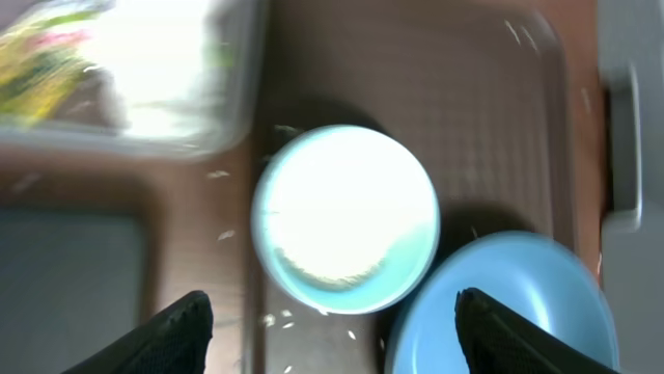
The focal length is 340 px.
Which way, and how far, should the hand shift sideways to be centered on the light-blue cup located at (342, 157)?
Answer: Right by 0.6 cm
Compute the distance along the gripper's forward axis from the finger tips to the light-blue cup located at (342, 157).
Answer: Around 16.1 cm
